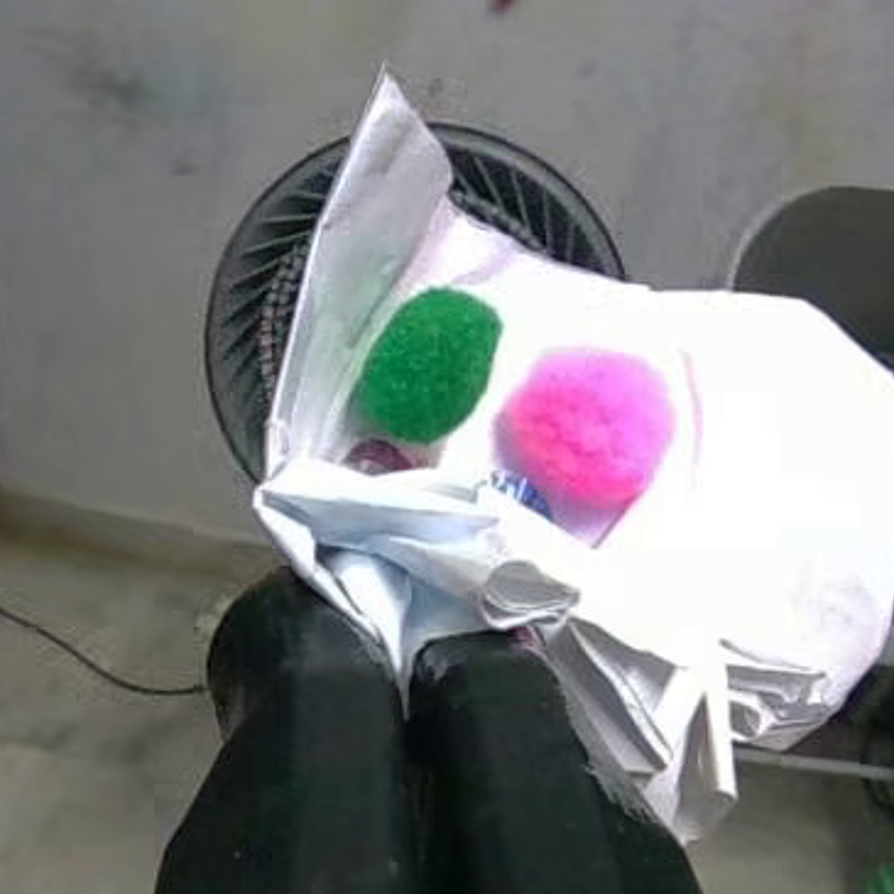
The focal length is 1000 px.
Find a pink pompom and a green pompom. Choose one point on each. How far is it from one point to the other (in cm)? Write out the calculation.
Pink pompom: at (591, 422), depth: about 11.3 cm
Green pompom: at (427, 366), depth: about 11.0 cm
Difference in the image plane: about 2.0 cm
Depth difference = 11.3 - 11.0 = 0.3 cm
Straight-line distance = sqrt(difference in the image plane^2 + depth difference^2) = sqrt(2.0^2 + 0.3^2) = 2.0 cm
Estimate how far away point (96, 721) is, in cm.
124.9
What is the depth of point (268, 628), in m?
0.082
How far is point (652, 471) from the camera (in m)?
0.116
